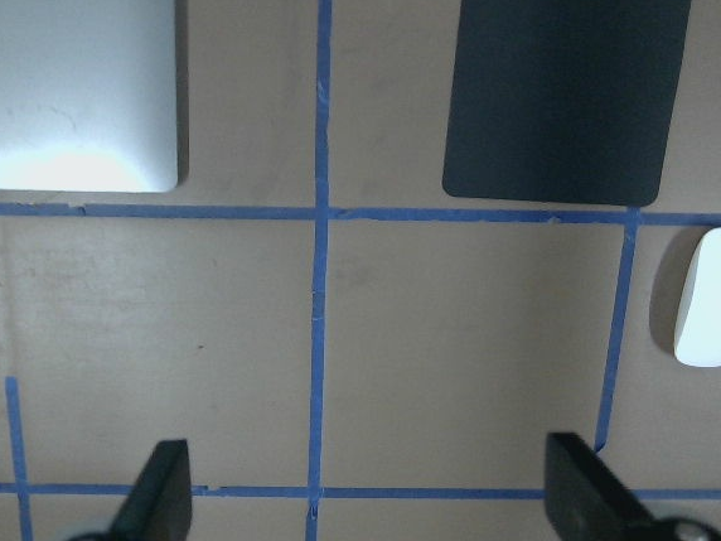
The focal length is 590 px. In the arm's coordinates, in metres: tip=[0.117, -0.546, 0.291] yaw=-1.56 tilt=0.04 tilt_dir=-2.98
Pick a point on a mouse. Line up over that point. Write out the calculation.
Mouse: at (697, 342)
Spot straight below the gripper: (334, 256)
Offset right in the picture: about 0.287 m
Offset up in the picture: about -0.074 m
Picture right, in the arm's axes = (cos(yaw), sin(yaw)) = (cos(-1.56), sin(-1.56)) = (0.011, -1.000)
Picture up, in the arm's axes = (-sin(yaw), cos(yaw)) = (1.000, 0.011)
Move = offset right * picture right + offset up * picture up = 0.287 * (0.011, -1.000) + (-0.074) * (1.000, 0.011) = (-0.071, -0.288) m
Goal = tip + move = (0.117, -0.546) + (-0.071, -0.288) = (0.046, -0.834) m
Distance to move = sqrt((-0.071)^2 + (-0.288)^2) = 0.297 m
Already lined up (within 0.02 m)? 0.297 >= 0.02, so no
